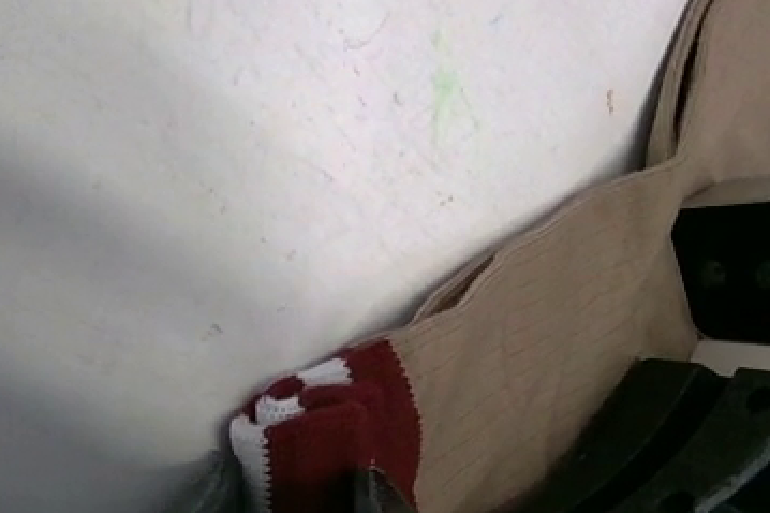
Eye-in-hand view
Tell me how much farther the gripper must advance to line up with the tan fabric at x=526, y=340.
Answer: 5.5 cm
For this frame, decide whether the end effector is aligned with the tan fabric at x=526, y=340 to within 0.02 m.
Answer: No
